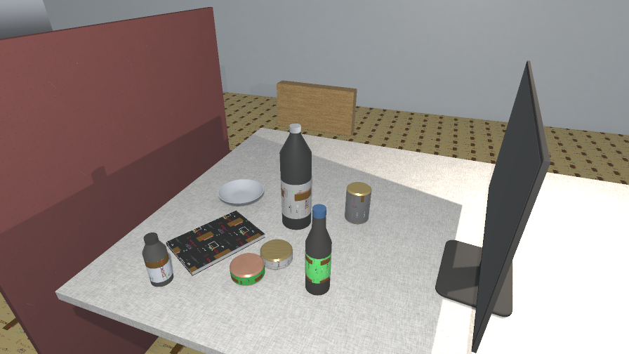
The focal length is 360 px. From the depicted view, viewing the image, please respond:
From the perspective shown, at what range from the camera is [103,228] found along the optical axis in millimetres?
1199

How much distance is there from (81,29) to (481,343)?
50.36 inches

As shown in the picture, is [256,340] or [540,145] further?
[256,340]

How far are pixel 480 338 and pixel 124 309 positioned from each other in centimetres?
73.6

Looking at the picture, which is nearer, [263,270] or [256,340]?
[256,340]

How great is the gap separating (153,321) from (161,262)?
0.419ft

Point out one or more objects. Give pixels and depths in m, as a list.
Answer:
- bottle (156, 260): 0.829 m
- monitor (502, 217): 0.657 m
- can (357, 202): 1.044 m

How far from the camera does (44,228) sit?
1007 mm

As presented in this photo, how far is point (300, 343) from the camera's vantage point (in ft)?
2.43

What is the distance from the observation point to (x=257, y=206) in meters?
1.16

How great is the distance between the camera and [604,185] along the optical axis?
130.6 cm

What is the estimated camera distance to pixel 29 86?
2.965 ft

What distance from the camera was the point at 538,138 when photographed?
502mm

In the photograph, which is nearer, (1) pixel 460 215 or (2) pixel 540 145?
(2) pixel 540 145

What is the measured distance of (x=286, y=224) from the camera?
106.3 centimetres

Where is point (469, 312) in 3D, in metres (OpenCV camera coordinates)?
(0.352, 0.306, 0.815)

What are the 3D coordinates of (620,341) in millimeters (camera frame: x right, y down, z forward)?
(645, 345, 757)

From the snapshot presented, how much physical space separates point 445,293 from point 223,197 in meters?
0.72
